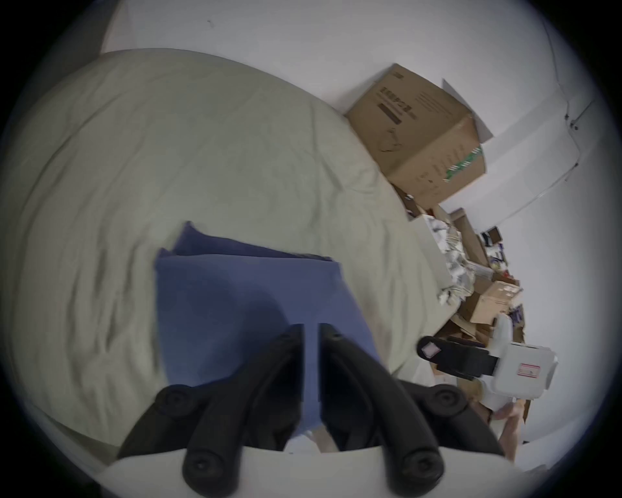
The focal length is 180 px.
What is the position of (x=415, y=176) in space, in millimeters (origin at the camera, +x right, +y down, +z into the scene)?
(479, -336, 715)

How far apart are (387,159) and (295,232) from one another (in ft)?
2.265

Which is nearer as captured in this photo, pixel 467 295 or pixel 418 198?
pixel 467 295

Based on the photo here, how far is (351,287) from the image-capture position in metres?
0.278

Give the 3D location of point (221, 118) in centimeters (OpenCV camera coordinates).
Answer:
(-17.6, -25.7, 27.3)

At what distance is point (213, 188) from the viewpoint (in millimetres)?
209

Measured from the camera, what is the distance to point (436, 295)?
51.2 cm

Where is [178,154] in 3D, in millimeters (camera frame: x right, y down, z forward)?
(-186, -134, 192)

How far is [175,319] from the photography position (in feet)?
0.401

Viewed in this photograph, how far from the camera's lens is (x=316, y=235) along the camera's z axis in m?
0.283

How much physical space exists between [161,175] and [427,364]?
56.3 centimetres

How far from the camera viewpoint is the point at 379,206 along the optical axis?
0.499 meters

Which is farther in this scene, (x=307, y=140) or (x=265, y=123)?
(x=307, y=140)

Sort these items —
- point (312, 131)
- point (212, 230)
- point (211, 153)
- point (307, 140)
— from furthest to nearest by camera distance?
point (312, 131) > point (307, 140) > point (211, 153) > point (212, 230)

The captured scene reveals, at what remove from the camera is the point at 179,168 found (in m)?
0.187

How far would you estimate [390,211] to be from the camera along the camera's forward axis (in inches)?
21.24

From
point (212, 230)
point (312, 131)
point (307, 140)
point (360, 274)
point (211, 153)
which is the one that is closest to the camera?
point (212, 230)

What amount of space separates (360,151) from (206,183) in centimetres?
65.6

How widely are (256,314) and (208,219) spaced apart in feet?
0.392

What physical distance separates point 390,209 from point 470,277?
23.41 inches

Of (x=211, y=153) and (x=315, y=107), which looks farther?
(x=315, y=107)

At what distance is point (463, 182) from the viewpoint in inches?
29.86

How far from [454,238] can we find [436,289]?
60.2cm
